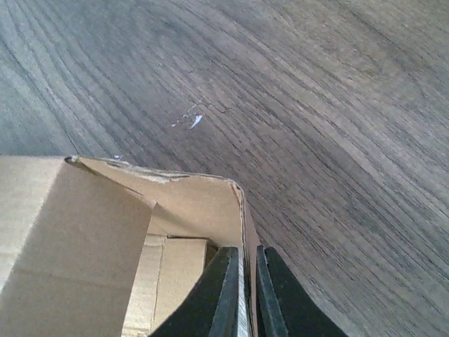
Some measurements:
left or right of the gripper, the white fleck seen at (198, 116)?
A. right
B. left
B. left
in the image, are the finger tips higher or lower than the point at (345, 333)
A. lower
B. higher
B. higher
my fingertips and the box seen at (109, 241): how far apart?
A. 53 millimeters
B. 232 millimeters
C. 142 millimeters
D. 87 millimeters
A. 53 millimeters
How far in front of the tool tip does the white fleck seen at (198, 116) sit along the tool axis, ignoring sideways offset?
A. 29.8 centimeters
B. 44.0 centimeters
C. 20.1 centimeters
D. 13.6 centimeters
D. 13.6 centimeters
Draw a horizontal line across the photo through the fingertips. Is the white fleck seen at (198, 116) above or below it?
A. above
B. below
A. above
